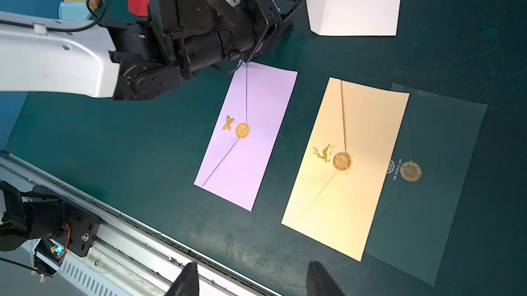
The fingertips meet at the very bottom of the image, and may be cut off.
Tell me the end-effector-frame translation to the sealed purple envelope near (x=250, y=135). 0.1 centimeters to the right; 7.9 centimeters down; 29.6 centimeters forward
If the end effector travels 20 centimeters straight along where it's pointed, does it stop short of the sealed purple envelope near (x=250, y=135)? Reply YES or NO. YES
